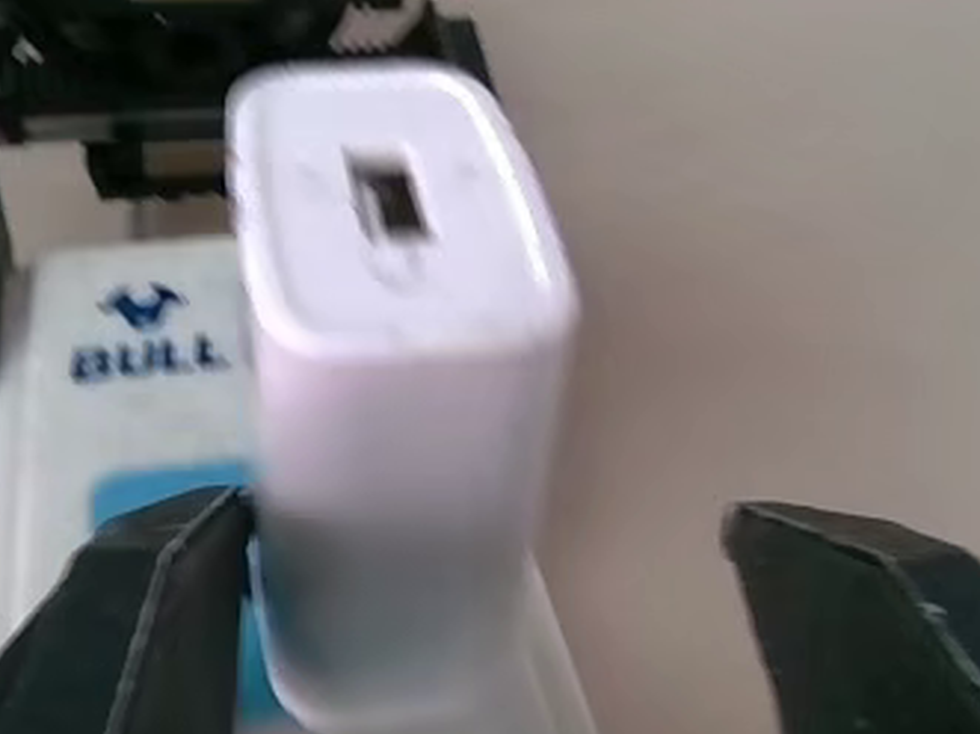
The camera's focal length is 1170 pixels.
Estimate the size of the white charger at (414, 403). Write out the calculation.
True size: about 6.2 cm
Endpoints: (388, 62), (439, 709)
Apparent size = sqrt((439 - 388)^2 + (709 - 62)^2) = 649 px
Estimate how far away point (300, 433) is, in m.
0.090
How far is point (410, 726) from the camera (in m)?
0.113
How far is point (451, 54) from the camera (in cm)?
19.6
